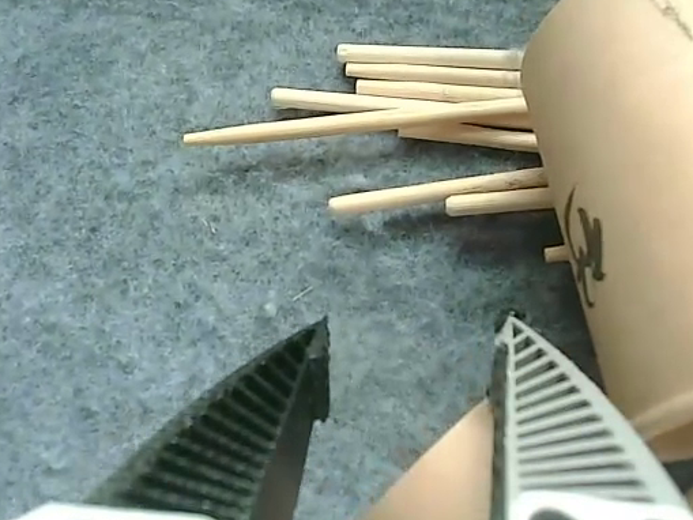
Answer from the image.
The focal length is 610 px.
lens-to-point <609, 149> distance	11.2 centimeters
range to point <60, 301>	18.5 centimeters
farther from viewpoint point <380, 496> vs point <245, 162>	point <245, 162>
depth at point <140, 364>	17.7 centimeters
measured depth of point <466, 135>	17.2 centimeters
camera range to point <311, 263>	17.5 centimeters
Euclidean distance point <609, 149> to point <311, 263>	8.9 centimeters
